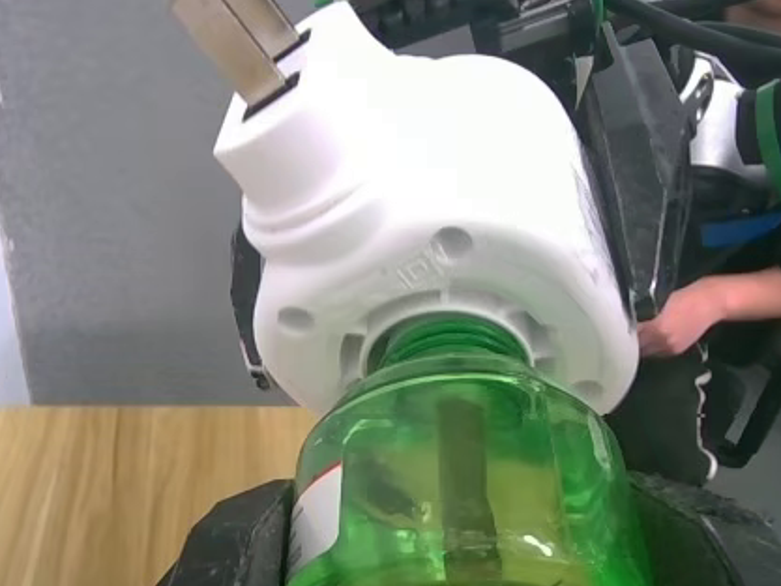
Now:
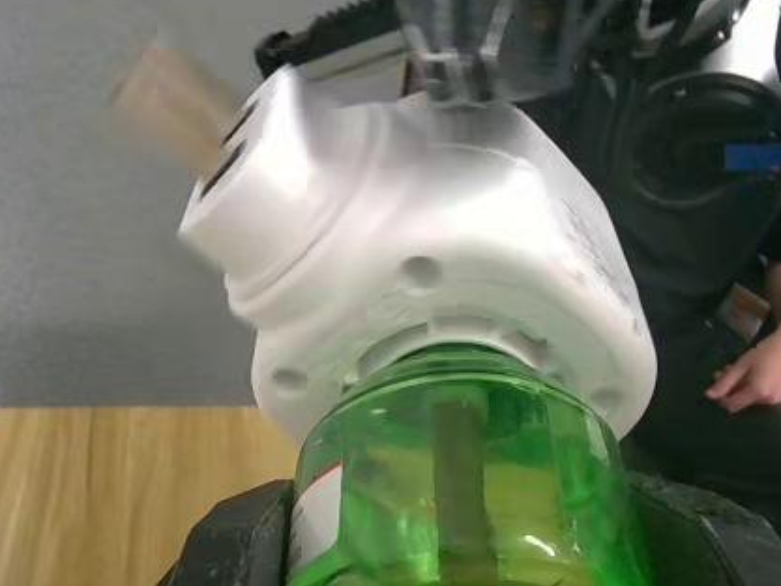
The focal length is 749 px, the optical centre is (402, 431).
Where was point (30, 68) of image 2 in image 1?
[66, 89]
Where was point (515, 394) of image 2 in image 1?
on the gripper
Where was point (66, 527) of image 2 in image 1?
[93, 516]
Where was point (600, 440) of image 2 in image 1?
on the gripper
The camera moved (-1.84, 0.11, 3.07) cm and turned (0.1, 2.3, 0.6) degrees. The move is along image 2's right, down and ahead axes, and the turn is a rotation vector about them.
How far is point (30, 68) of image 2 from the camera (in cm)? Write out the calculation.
Match in image 1: (66, 89)
Lens distortion: small
Without the rotation = (66, 89) rotated by (-0.1, -2.3, -0.6) degrees = (26, 88)
Disparity in y = 88 − 68 = 20 px
Pixels from centre = 88 − 431 = -343 px
Depth = (focal length × move down − pixels from centre × move ahead) ÷ disparity = (749 × 0.11 − (-343) × 3.07) ÷ 20 = (82.39 − (-1053.01)) ÷ 20 = 1135.4 ÷ 20 = 56.8 cm
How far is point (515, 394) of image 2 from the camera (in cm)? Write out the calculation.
Match in image 1: it moves with the camera, so can't triangulate
Depth ≈ 8.4 cm
